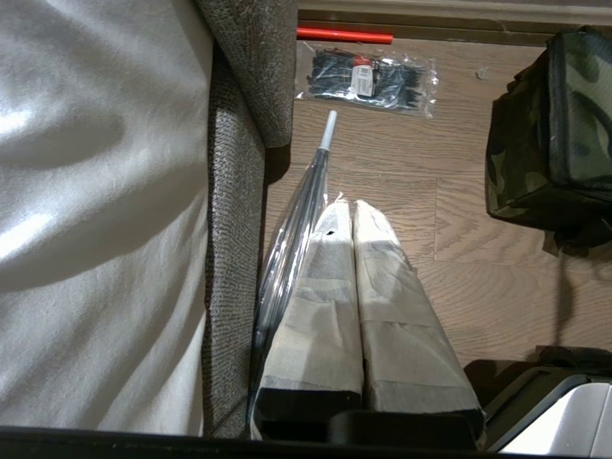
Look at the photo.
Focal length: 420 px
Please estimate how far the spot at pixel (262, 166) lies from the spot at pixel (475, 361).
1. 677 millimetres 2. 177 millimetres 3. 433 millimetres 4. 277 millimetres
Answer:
3
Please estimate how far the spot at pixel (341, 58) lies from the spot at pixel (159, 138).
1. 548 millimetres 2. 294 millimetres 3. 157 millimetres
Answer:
1
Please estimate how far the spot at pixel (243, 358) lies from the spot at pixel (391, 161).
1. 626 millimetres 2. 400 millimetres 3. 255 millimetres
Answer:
2
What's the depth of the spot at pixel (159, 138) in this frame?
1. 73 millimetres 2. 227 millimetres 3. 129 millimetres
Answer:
2
